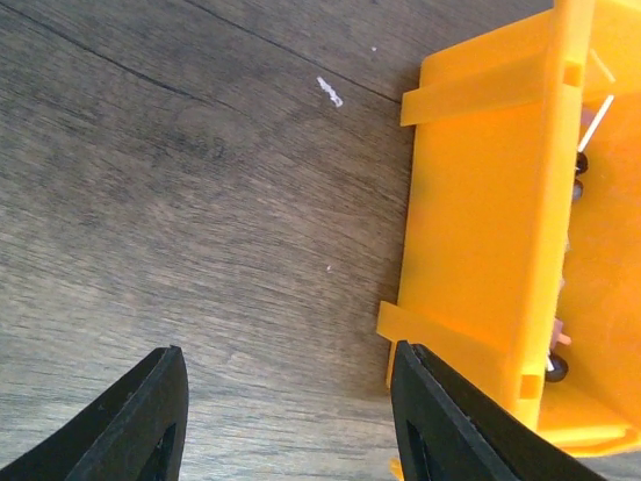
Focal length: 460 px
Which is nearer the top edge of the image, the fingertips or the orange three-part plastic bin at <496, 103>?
The orange three-part plastic bin at <496, 103>
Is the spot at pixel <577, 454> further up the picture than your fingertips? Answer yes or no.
No
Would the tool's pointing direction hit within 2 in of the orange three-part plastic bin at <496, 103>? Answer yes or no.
No
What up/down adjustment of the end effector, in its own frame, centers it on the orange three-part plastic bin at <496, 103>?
Up 1.6 in
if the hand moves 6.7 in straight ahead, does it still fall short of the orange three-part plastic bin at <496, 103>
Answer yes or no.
No
